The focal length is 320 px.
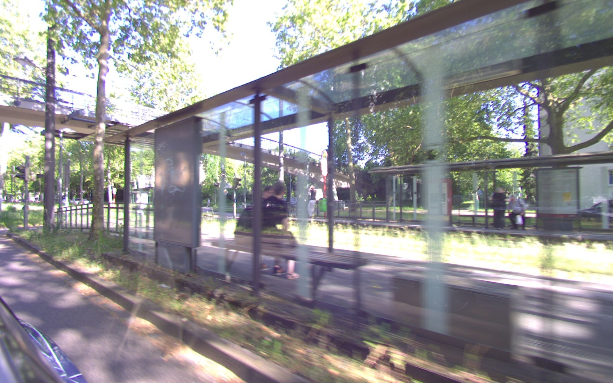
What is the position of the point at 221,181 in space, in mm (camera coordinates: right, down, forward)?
(-1049, -114, 4175)

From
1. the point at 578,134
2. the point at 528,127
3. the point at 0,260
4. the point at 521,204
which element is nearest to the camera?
the point at 0,260

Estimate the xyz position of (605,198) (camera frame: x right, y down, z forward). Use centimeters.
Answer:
(1024, 25, 1075)

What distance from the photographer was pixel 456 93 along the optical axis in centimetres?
225

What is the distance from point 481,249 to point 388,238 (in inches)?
99.4

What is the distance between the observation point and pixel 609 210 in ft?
35.4

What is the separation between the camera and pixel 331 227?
4.69 metres

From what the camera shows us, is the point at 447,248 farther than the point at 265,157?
Yes

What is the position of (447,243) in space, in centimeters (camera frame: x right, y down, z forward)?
(376, 132, 822)

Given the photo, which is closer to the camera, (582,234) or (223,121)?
(223,121)

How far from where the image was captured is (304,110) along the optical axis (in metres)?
3.27

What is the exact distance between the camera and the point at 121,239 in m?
8.10

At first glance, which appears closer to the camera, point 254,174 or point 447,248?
point 254,174

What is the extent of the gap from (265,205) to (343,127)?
1871mm

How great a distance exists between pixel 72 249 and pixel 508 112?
23.5 m

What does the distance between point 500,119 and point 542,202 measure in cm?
1305

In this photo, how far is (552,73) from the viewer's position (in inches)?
72.4

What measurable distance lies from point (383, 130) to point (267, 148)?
20.9 meters

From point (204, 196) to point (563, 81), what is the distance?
4.14m

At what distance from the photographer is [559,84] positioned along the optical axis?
1.83 m

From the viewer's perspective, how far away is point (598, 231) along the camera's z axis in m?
10.9

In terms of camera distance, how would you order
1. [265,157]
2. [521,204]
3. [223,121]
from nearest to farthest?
[265,157]
[223,121]
[521,204]

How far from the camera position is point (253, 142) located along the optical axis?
3579 millimetres
